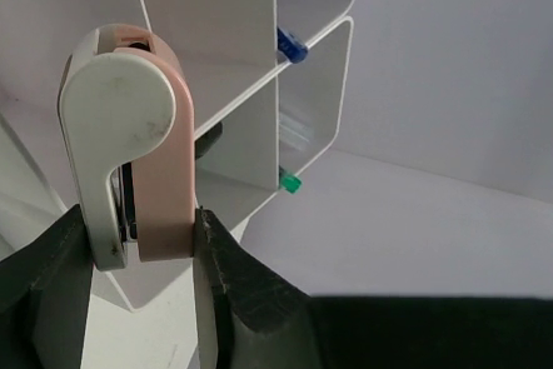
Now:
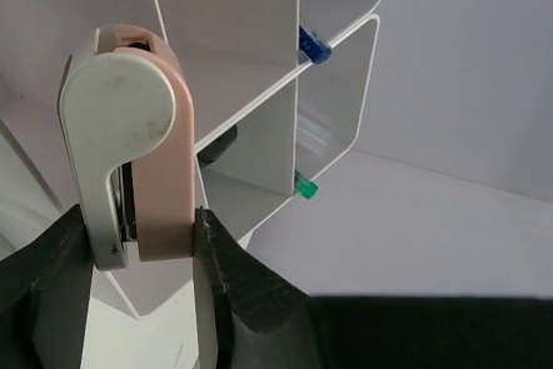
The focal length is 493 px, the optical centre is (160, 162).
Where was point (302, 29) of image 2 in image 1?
[279, 31]
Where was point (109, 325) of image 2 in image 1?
[106, 323]
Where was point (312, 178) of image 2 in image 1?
[295, 173]
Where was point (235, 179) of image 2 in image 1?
[222, 176]
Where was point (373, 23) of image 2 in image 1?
[347, 24]
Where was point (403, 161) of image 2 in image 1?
[387, 160]
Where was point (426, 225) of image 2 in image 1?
[410, 222]
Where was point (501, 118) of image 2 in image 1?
[478, 115]
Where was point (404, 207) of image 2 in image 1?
[389, 204]
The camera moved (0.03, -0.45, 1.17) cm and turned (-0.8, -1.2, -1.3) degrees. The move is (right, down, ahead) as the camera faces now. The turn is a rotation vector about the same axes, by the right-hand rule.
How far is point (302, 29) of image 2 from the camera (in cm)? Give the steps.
In image 1: (279, 31)
Lens distortion: small
With the camera's turn undone = (279, 31) rotated by (0.8, 1.2, 1.3) degrees = (294, 26)
Parallax in x = 294 - 302 = -8 px, too small to triangulate
Depth ≈ 18.8 cm
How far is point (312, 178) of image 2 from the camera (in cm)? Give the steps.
In image 1: (295, 173)
Lens distortion: small
With the camera's turn undone = (295, 173) rotated by (0.8, 1.2, 1.3) degrees = (306, 169)
Parallax in y = 169 - 178 = -9 px, too small to triangulate
Depth ≈ 27.6 cm
